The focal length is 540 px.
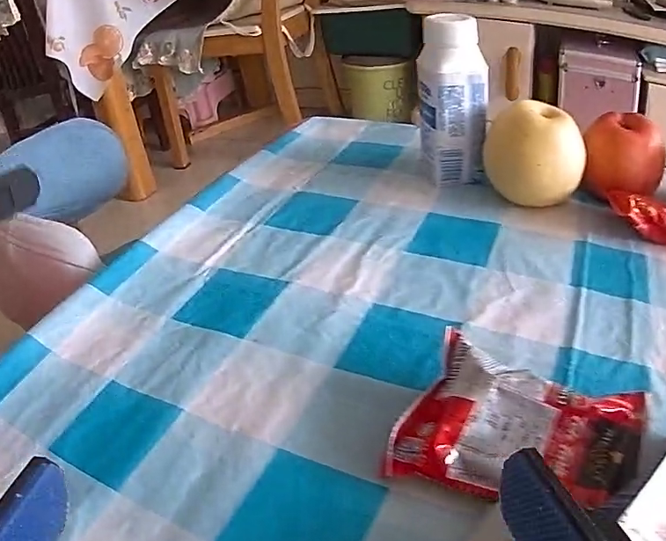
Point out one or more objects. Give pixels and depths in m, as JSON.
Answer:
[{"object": "crumpled red-and-silver wrapper", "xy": [501, 429], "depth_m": 0.217}, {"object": "red apple", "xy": [625, 151], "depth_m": 0.363}, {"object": "white bottle", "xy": [453, 113], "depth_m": 0.395}, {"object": "small red wrapper", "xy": [652, 218], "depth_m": 0.335}, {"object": "checked tablecloth", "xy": [149, 403], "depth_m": 0.269}, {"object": "yellow apple", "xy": [534, 153], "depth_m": 0.361}]

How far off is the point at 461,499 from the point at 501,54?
52.40 inches

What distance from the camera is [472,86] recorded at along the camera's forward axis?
383mm

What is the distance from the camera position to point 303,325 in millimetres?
310

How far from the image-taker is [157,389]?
0.276 m

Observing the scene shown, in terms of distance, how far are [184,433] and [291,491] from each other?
0.065 meters

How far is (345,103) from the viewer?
171.7 centimetres

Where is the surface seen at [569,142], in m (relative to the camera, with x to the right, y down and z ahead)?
(0.173, -0.094, 0.359)

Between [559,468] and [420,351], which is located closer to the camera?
[559,468]

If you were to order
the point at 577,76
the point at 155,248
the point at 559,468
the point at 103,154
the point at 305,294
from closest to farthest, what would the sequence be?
the point at 559,468 < the point at 305,294 < the point at 155,248 < the point at 103,154 < the point at 577,76

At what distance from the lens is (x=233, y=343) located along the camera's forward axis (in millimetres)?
302

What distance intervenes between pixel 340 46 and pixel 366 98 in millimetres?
187

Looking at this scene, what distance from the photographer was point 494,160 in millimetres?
387

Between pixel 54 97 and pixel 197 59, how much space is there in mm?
429

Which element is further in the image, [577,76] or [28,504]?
[577,76]

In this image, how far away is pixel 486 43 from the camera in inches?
50.96

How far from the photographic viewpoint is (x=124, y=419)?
260 mm

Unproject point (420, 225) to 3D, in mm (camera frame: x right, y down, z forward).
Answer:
(64, -33, 387)
